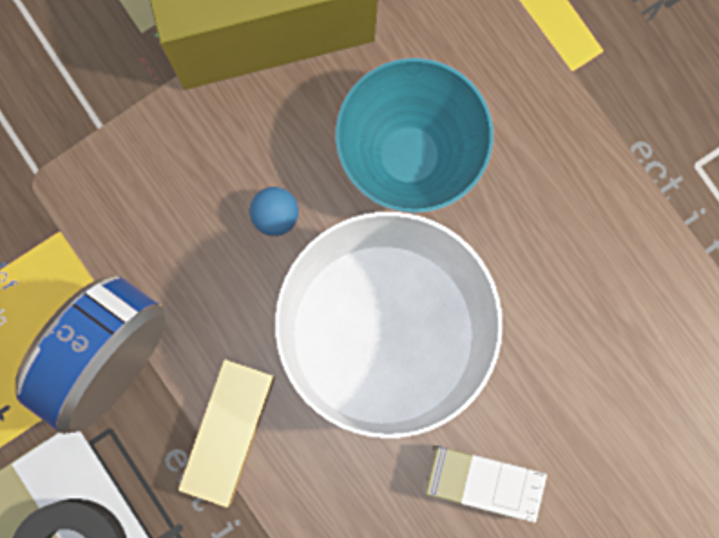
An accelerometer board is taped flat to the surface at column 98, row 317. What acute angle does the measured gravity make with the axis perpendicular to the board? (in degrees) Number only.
30
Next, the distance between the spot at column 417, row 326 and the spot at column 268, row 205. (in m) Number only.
0.11
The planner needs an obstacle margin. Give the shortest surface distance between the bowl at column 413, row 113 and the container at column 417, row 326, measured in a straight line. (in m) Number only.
0.01
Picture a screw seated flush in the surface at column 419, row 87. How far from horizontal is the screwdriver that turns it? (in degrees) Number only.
34
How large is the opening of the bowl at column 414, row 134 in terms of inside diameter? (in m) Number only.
0.08
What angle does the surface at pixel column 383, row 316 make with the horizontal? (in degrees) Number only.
0
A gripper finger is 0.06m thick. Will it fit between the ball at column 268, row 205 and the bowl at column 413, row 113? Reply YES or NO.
NO
